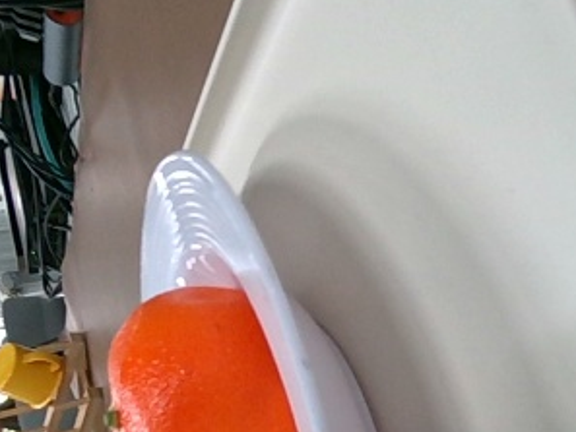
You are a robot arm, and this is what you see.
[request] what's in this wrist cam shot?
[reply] A sideways view of a glossy orange-red fruit in a white bowl on a pale surface, with dark cables, a yellow mug and a wooden rack in the background.
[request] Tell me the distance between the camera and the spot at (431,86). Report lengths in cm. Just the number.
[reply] 15.9
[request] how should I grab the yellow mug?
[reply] Move in slowly and grip it by the handle or around its sides, without knocking the wooden rack next to it.
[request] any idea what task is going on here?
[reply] Probably moving a piece of fruit into or out of a bowl, though one frame doesn't show which.
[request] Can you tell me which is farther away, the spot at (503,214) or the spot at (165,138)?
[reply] spot at (165,138)
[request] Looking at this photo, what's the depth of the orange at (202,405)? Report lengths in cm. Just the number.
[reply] 19.7
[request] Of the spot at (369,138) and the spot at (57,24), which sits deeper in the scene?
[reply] spot at (57,24)
